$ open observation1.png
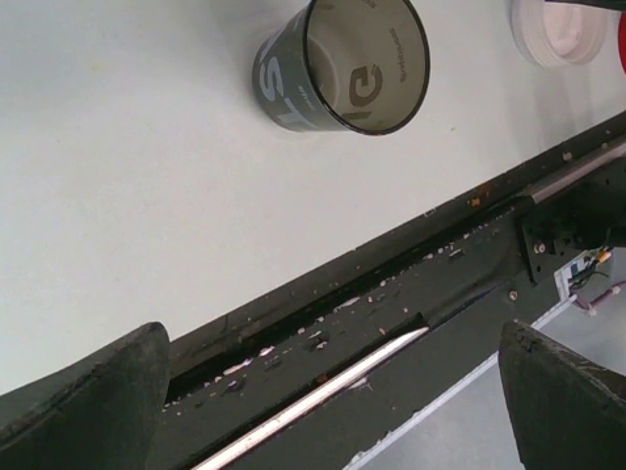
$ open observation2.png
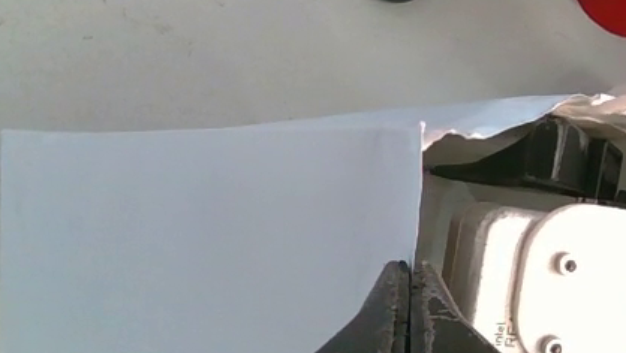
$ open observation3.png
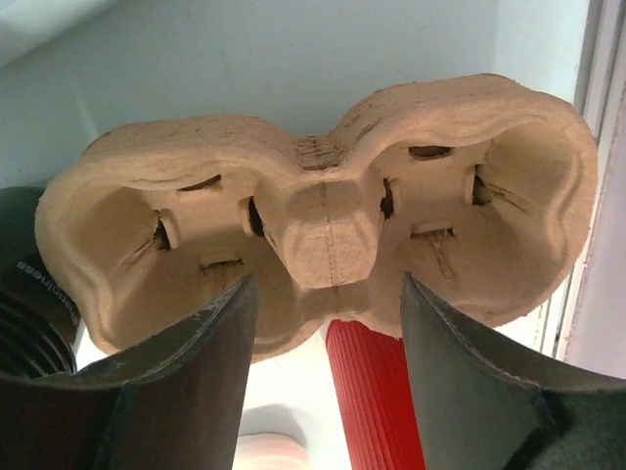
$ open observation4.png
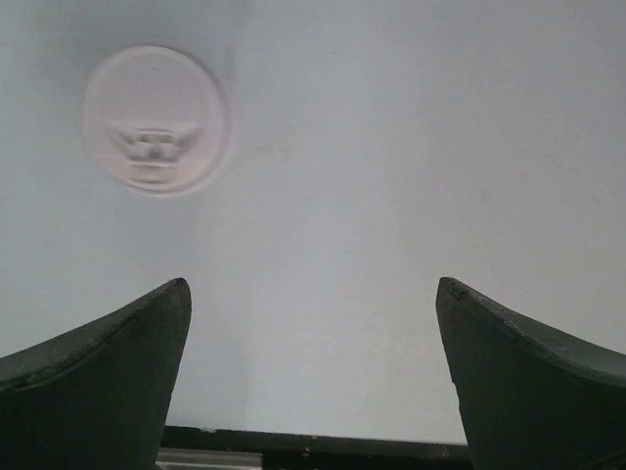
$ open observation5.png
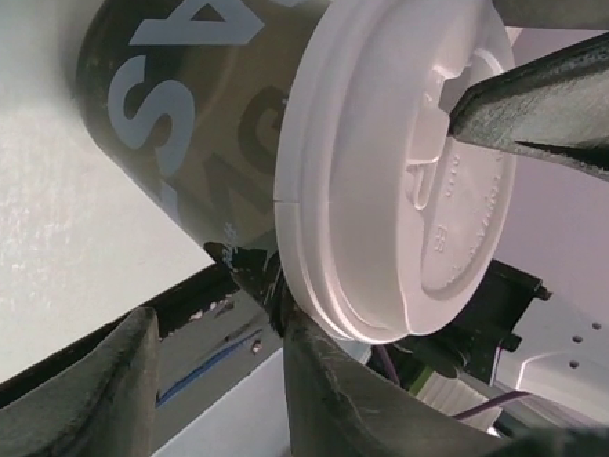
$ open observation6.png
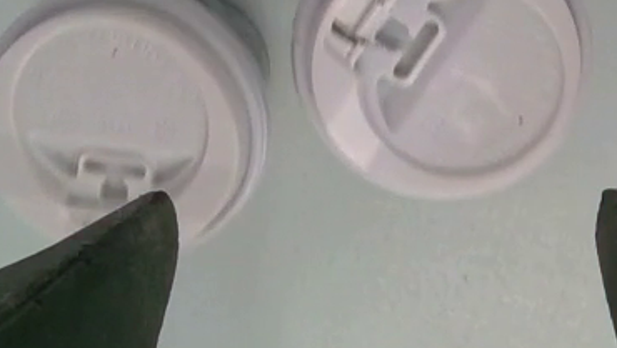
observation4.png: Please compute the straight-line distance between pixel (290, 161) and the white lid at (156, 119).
about 13.0 centimeters
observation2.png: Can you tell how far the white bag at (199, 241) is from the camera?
about 20.9 centimeters
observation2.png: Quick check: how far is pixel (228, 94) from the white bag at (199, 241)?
about 33.5 centimeters
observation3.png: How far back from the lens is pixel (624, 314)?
about 32.0 centimeters
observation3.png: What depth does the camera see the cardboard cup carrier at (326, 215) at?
about 16.3 centimeters
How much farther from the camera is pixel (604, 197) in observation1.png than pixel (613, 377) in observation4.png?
46.8 centimeters
